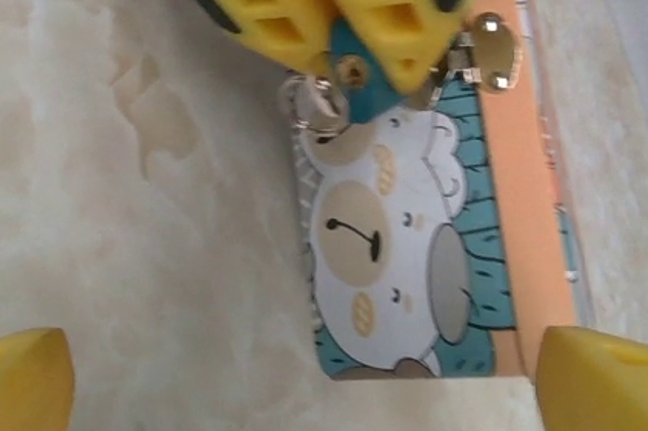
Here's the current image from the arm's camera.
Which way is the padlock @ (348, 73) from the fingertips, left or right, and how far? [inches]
right by 0.4 inches
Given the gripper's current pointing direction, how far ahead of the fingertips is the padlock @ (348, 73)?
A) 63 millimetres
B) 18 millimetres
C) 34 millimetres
A
